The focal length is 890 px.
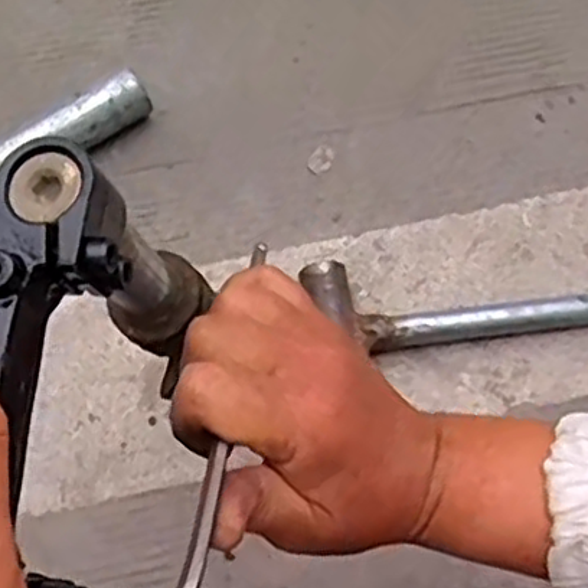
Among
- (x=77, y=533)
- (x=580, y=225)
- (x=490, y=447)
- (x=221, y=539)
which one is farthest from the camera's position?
(x=580, y=225)

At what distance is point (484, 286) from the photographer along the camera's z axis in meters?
0.657

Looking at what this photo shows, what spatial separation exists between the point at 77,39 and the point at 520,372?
0.434 metres

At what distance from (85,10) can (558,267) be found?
1.406 feet

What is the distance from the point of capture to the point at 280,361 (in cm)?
33.3

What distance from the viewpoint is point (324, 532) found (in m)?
0.330

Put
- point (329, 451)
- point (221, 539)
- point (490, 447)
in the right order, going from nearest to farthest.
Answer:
point (221, 539) < point (329, 451) < point (490, 447)

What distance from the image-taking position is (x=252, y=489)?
305 mm

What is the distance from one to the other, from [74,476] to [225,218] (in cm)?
21.5

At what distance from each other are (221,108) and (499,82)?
0.221 meters

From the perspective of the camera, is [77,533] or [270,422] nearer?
[270,422]

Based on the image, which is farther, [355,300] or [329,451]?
[355,300]

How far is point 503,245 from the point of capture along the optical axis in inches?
26.26

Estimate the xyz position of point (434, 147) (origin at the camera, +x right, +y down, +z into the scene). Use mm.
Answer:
(109, -114, 690)

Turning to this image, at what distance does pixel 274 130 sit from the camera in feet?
2.255

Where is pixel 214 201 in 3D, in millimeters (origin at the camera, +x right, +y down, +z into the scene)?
(-61, -71, 674)

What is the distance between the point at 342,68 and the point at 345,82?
0.50 inches

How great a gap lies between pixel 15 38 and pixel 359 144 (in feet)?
0.974

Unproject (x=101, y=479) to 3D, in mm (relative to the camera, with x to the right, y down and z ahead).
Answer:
(-131, 125, 608)

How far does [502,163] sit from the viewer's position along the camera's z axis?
2.272 ft

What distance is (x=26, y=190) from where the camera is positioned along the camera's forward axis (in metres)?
0.292

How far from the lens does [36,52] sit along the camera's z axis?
2.321 feet

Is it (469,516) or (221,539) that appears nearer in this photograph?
(221,539)
